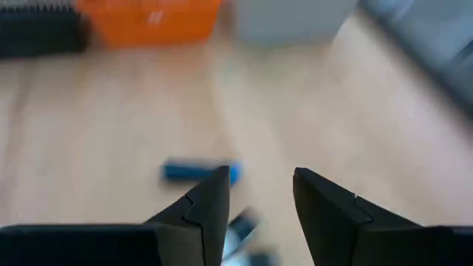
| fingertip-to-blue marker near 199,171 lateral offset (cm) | left by 4.3 |
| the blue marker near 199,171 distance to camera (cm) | 20.3 |
